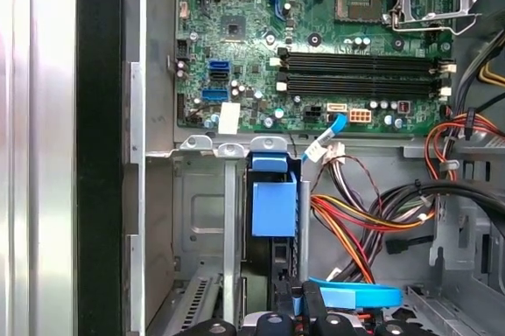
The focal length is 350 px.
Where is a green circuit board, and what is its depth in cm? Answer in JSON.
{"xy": [234, 24], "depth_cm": 30.1}
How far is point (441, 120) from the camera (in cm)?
31.2
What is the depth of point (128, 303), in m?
0.155
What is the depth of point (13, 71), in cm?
14.2
